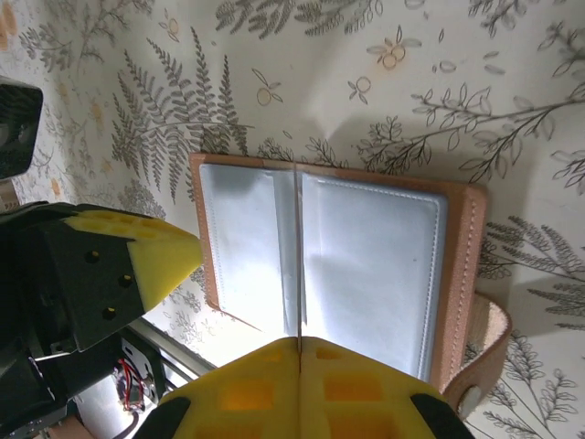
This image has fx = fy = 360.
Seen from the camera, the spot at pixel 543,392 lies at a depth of 128 millimeters.
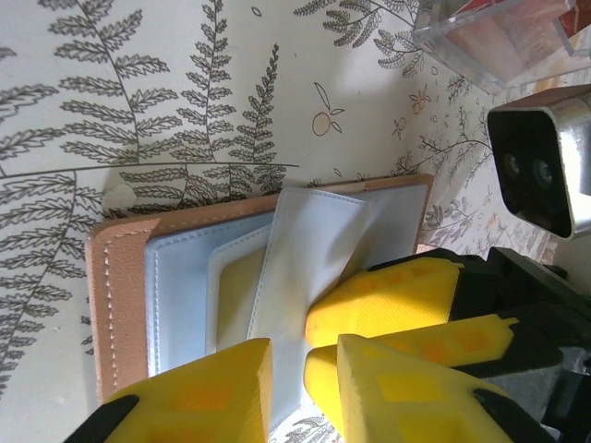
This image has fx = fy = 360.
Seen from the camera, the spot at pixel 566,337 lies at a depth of 94 millimeters.
